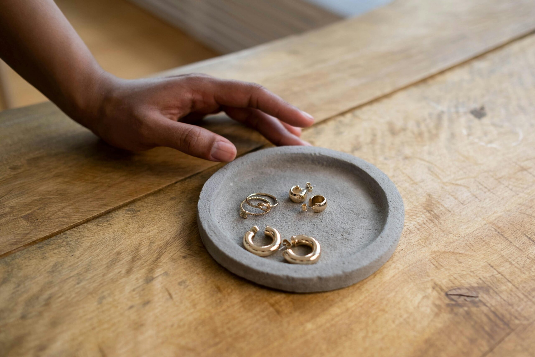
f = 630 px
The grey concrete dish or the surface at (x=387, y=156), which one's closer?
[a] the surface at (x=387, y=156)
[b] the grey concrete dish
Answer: [b] the grey concrete dish
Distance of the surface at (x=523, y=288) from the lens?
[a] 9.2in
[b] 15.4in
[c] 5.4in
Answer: [b] 15.4in
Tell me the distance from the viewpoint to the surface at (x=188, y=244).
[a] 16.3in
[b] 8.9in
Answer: [a] 16.3in
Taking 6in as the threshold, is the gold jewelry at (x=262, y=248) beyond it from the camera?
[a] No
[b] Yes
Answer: [b] Yes
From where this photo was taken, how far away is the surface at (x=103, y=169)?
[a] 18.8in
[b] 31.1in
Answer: [a] 18.8in
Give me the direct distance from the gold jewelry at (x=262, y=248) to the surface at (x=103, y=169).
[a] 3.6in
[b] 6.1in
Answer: [b] 6.1in
